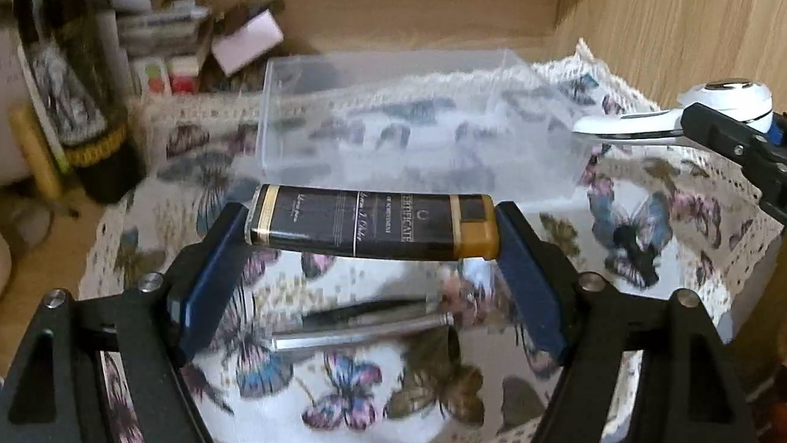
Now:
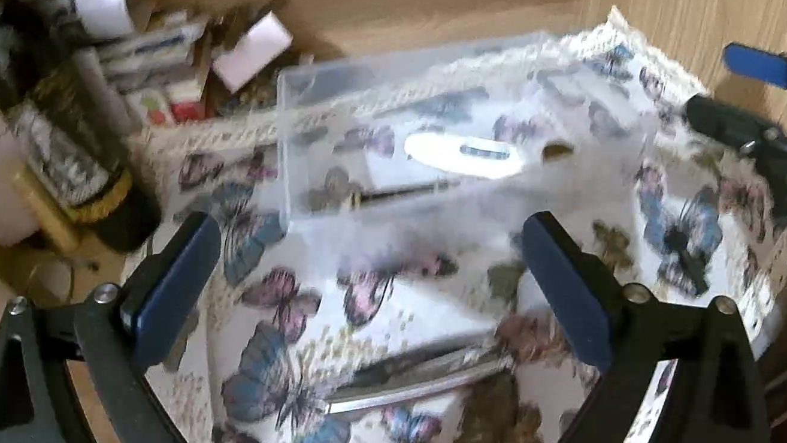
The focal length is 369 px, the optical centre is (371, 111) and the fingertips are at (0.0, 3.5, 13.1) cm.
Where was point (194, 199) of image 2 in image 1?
[178, 162]
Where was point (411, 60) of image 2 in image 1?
[389, 69]
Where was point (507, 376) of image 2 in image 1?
[446, 331]
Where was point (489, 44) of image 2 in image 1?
[461, 64]
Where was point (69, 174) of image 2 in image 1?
[72, 113]
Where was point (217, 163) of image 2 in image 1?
[203, 135]
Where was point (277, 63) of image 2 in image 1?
[268, 55]
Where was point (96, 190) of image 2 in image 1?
[93, 134]
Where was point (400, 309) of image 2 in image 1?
[352, 265]
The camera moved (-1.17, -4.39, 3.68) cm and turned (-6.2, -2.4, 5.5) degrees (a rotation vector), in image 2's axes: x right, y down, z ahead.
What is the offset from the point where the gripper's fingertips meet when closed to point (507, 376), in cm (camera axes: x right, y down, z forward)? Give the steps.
In image 1: (446, 331)
Lens distortion: too large to triangulate
Depth by eye ≈ 15.2 cm
Right of the camera ≈ 7.4 cm
Down from the camera ≈ 14.5 cm
From the fingertips = (right, down, depth) - fingertips = (7.4, 14.5, 15.2) - (0.0, 3.5, 13.1) = (7.4, 11.0, 2.1) cm
Would the fingertips close on that exact spot? no
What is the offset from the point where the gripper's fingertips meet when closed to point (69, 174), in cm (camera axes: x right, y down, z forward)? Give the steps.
In image 1: (72, 113)
Lens distortion: too large to triangulate
Depth by eye ≈ 18.7 cm
Right of the camera ≈ -20.8 cm
Down from the camera ≈ 4.4 cm
From the fingertips = (right, down, depth) - fingertips = (-20.8, 4.4, 18.7) - (0.0, 3.5, 13.1) = (-20.8, 0.9, 5.6) cm
Would the fingertips close on that exact spot? no
